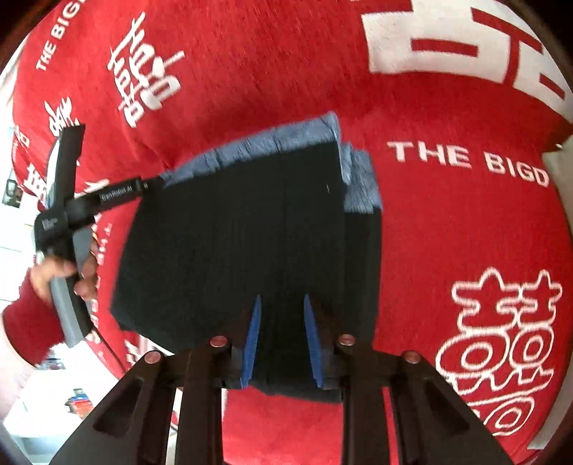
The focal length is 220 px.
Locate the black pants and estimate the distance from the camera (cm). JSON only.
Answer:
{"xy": [232, 232], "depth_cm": 16.3}

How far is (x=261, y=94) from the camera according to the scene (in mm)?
204

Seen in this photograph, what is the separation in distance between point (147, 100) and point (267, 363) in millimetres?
323

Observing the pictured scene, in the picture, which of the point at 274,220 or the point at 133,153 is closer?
the point at 274,220

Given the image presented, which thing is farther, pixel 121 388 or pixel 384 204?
pixel 384 204

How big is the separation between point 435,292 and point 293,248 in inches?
4.79

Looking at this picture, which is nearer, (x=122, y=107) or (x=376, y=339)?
(x=376, y=339)

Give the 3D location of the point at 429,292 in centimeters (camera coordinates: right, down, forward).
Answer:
(11.9, 3.8, 14.5)

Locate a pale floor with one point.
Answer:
(21, 393)

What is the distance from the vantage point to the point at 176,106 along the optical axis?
22.2 centimetres

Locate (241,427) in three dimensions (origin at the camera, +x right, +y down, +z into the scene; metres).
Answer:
(-0.041, 0.192, 0.170)

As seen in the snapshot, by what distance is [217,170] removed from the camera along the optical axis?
18.8cm

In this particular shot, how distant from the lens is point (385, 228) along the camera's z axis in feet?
0.577

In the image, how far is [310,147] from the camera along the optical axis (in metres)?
0.158

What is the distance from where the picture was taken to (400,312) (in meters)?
0.152

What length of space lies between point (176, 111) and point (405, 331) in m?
0.352

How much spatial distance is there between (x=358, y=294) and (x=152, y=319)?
174 mm

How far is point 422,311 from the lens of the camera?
14.4cm

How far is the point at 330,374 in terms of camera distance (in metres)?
0.062

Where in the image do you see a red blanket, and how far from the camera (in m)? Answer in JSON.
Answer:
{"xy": [448, 232], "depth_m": 0.150}
